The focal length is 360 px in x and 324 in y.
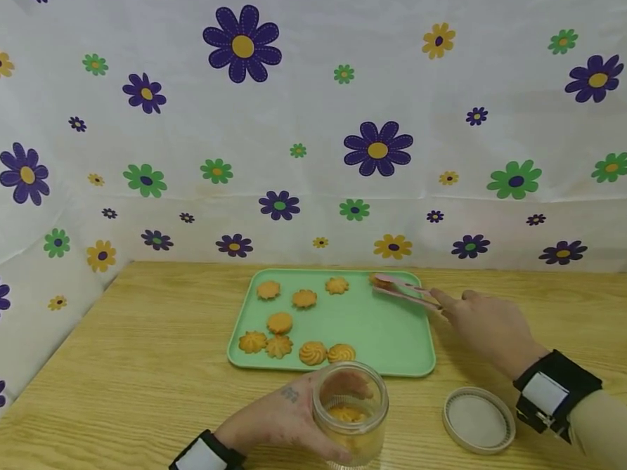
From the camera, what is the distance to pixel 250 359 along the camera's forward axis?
535mm

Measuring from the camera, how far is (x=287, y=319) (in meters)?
0.588

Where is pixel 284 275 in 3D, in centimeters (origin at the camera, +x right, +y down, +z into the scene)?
(-5.4, 8.3, 66.9)

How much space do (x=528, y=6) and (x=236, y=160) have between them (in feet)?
1.408

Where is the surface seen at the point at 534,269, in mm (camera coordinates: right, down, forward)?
(395, 67, 641)

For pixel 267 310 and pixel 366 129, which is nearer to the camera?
pixel 366 129

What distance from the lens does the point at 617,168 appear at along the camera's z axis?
0.503 meters

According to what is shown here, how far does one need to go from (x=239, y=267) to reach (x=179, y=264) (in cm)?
12.6

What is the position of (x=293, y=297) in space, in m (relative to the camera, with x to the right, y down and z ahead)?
(-0.034, 0.120, 0.618)

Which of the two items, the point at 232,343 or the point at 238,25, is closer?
the point at 238,25

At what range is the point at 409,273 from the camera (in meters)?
0.667

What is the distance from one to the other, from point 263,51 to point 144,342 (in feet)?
1.675

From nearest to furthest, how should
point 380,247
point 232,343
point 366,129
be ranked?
point 366,129 → point 232,343 → point 380,247

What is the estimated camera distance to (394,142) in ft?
1.680

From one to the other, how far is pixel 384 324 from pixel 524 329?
0.198 metres

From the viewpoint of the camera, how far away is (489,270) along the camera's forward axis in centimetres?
65.9

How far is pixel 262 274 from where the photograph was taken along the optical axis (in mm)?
677

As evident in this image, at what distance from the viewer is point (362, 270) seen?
0.674 metres

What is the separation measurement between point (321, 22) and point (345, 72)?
2.68 inches

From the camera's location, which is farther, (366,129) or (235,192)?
(235,192)

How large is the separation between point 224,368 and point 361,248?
1.049ft

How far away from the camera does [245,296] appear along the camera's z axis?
64.0cm

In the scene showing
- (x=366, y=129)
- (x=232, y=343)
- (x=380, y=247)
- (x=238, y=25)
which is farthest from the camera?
(x=380, y=247)
